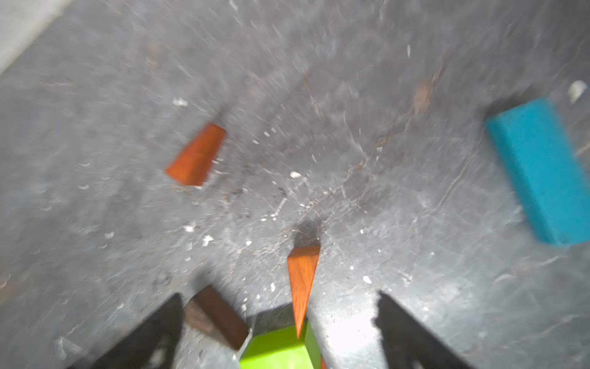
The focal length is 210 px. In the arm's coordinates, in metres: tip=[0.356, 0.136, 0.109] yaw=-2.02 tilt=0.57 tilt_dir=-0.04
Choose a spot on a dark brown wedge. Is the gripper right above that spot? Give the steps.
Dark brown wedge: pixel (214, 314)
Going straight down, the gripper lands at: (307, 259)
Gap right in the image: about -0.086 m
Gap up in the image: about -0.054 m
Image right, in the arm's axes = (cos(yaw), sin(yaw)) = (cos(-2.02), sin(-2.02)) = (-0.434, -0.901)
Image up, in the arm's axes = (-sin(yaw), cos(yaw)) = (0.901, -0.434)
Move = gap right * image right + gap up * image up = -0.086 * (-0.434, -0.901) + (-0.054) * (0.901, -0.434) = (-0.011, 0.101) m
Target = tip + move = (0.356, 0.136) + (-0.011, 0.101) = (0.345, 0.237) m
Distance to move = sqrt((-0.011)^2 + 0.101^2) = 0.102 m
Lined up (within 0.02 m)? 0.102 >= 0.02, so no
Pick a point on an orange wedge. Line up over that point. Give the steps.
Orange wedge: pixel (303, 277)
Going straight down, the gripper lands at: (307, 259)
Gap right in the image: about -0.004 m
Gap up in the image: about -0.013 m
Image right, in the arm's axes = (cos(yaw), sin(yaw)) = (cos(-2.02), sin(-2.02)) = (-0.434, -0.901)
Image up, in the arm's axes = (-sin(yaw), cos(yaw)) = (0.901, -0.434)
Move = gap right * image right + gap up * image up = -0.004 * (-0.434, -0.901) + (-0.013) * (0.901, -0.434) = (-0.010, 0.009) m
Target = tip + move = (0.356, 0.136) + (-0.010, 0.009) = (0.346, 0.145) m
Distance to move = sqrt((-0.010)^2 + 0.009^2) = 0.013 m
Lined up before the move (within 0.02 m)? 0.013 < 0.02, so yes
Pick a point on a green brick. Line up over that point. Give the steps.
Green brick: pixel (277, 351)
Going straight down, the gripper lands at: (307, 259)
Gap right in the image: about -0.025 m
Gap up in the image: about -0.070 m
Image right, in the arm's axes = (cos(yaw), sin(yaw)) = (cos(-2.02), sin(-2.02)) = (-0.434, -0.901)
Image up, in the arm's axes = (-sin(yaw), cos(yaw)) = (0.901, -0.434)
Move = gap right * image right + gap up * image up = -0.025 * (-0.434, -0.901) + (-0.070) * (0.901, -0.434) = (-0.052, 0.053) m
Target = tip + move = (0.356, 0.136) + (-0.052, 0.053) = (0.304, 0.189) m
Distance to move = sqrt((-0.052)^2 + 0.053^2) = 0.074 m
Lined up before the move (within 0.02 m)? 0.074 >= 0.02, so no
